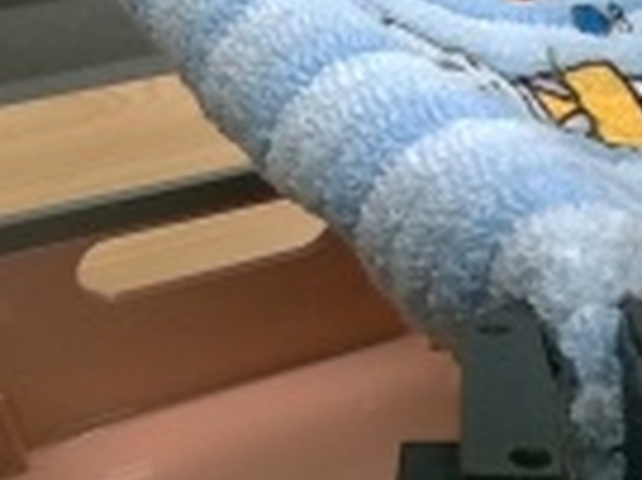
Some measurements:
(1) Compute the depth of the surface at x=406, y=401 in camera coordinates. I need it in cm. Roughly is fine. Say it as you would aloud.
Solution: thirty-seven centimetres
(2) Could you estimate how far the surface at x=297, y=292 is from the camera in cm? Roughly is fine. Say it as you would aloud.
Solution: thirty-seven centimetres
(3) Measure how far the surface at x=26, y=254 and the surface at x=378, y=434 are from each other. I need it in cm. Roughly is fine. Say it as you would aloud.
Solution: thirteen centimetres
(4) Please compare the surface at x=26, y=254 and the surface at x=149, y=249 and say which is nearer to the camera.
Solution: the surface at x=26, y=254
